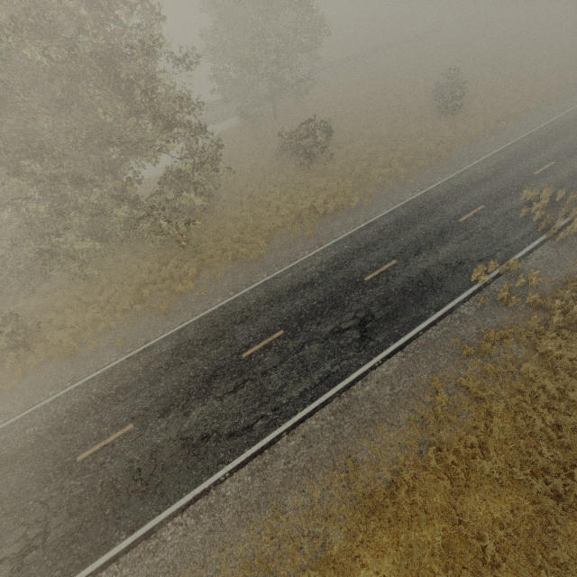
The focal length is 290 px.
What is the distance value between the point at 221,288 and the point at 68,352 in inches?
327

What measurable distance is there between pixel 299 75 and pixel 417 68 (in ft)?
51.0

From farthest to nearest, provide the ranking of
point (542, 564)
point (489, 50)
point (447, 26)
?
point (447, 26)
point (489, 50)
point (542, 564)

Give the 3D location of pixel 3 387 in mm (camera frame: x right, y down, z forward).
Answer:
(-13955, 4828, 14109)

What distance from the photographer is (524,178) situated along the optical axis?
19.1 metres

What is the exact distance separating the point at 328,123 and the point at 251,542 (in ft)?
82.4

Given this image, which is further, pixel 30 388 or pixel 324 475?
pixel 30 388

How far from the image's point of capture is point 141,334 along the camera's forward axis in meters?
15.3

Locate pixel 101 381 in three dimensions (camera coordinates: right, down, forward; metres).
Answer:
(-8.76, 4.37, 13.52)

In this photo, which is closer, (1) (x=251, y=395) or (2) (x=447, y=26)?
(1) (x=251, y=395)

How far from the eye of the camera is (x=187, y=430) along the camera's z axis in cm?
1150

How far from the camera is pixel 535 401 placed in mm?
10594

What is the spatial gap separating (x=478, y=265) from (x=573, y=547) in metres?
10.5

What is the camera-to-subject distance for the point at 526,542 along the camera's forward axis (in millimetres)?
8562

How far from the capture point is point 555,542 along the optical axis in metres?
8.49

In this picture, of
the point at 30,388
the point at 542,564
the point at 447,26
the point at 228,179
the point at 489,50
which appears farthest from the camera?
the point at 447,26

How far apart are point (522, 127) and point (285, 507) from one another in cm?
3192

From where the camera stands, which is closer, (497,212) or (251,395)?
(251,395)

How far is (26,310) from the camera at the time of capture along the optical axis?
55.7ft

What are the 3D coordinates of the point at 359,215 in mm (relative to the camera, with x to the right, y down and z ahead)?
(4738, -4858, 19312)

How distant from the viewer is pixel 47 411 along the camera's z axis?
12906 millimetres
